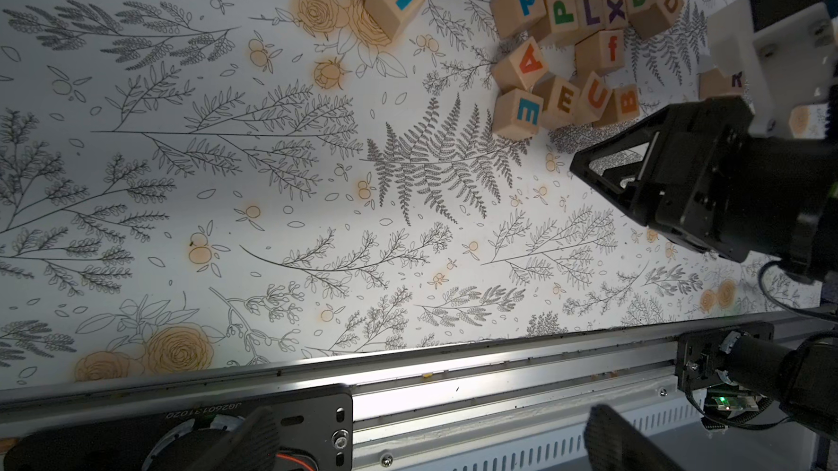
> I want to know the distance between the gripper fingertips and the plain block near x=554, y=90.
Straight-line range from the fingertips to the plain block near x=554, y=90: 26.7 cm.
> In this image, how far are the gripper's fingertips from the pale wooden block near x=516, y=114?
The distance separating the pale wooden block near x=516, y=114 from the fingertips is 23.2 cm.
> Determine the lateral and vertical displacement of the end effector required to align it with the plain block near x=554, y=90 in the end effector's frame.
Aligning the claw with the plain block near x=554, y=90 in gripper coordinates takes 10.8 cm right and 7.1 cm up.
